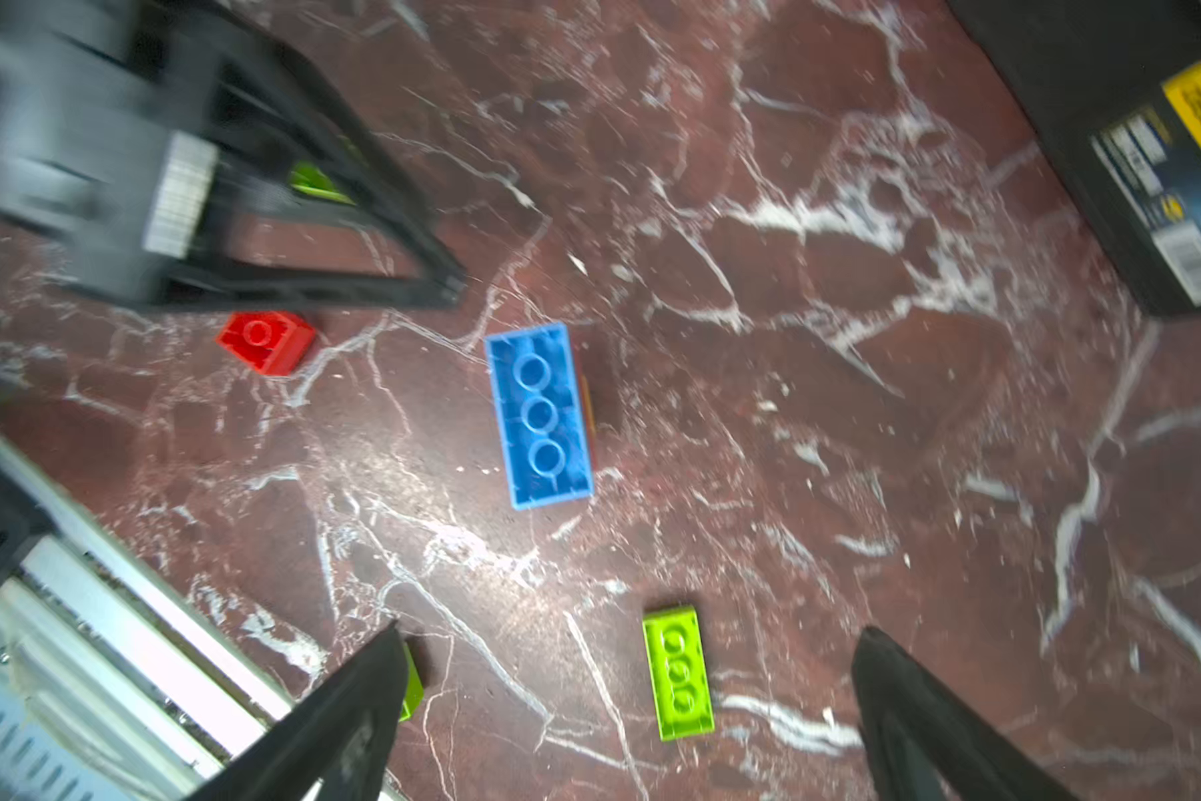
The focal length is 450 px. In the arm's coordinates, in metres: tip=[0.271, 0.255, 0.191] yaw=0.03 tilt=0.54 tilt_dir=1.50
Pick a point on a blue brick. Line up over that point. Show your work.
Blue brick: at (538, 396)
Spot straight below the gripper: (612, 505)
Offset right in the picture: about -0.032 m
Offset up in the picture: about 0.056 m
Picture right, in the arm's axes = (cos(yaw), sin(yaw)) = (cos(0.03), sin(0.03)) = (1.000, 0.030)
Picture up, in the arm's axes = (-sin(yaw), cos(yaw)) = (-0.030, 1.000)
Move = offset right * picture right + offset up * picture up = -0.032 * (1.000, 0.030) + 0.056 * (-0.030, 1.000) = (-0.034, 0.055) m
Target = tip + move = (0.271, 0.255) + (-0.034, 0.055) = (0.237, 0.310) m
Distance to move = sqrt((-0.034)^2 + 0.055^2) = 0.065 m
Already lined up (within 0.02 m)? 0.065 >= 0.02, so no
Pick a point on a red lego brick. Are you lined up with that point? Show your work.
Red lego brick: at (266, 338)
Spot straight below the gripper: (612, 505)
Offset right in the picture: about -0.194 m
Offset up in the picture: about 0.089 m
Picture right, in the arm's axes = (cos(yaw), sin(yaw)) = (cos(0.03), sin(0.03)) = (1.000, 0.030)
Picture up, in the arm's axes = (-sin(yaw), cos(yaw)) = (-0.030, 1.000)
Move = offset right * picture right + offset up * picture up = -0.194 * (1.000, 0.030) + 0.089 * (-0.030, 1.000) = (-0.197, 0.083) m
Target = tip + move = (0.271, 0.255) + (-0.197, 0.083) = (0.074, 0.338) m
Distance to move = sqrt((-0.197)^2 + 0.083^2) = 0.214 m
Lined up (within 0.02 m)? 0.214 >= 0.02, so no
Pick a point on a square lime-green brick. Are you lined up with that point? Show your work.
Square lime-green brick: at (670, 629)
Spot straight below the gripper: (612, 505)
Offset right in the picture: about 0.036 m
Offset up in the picture: about -0.066 m
Picture right, in the arm's axes = (cos(yaw), sin(yaw)) = (cos(0.03), sin(0.03)) = (1.000, 0.030)
Picture up, in the arm's axes = (-sin(yaw), cos(yaw)) = (-0.030, 1.000)
Move = offset right * picture right + offset up * picture up = 0.036 * (1.000, 0.030) + (-0.066) * (-0.030, 1.000) = (0.038, -0.065) m
Target = tip + move = (0.271, 0.255) + (0.038, -0.065) = (0.309, 0.190) m
Distance to move = sqrt(0.038^2 + (-0.065)^2) = 0.075 m
Lined up (within 0.02 m)? 0.075 >= 0.02, so no
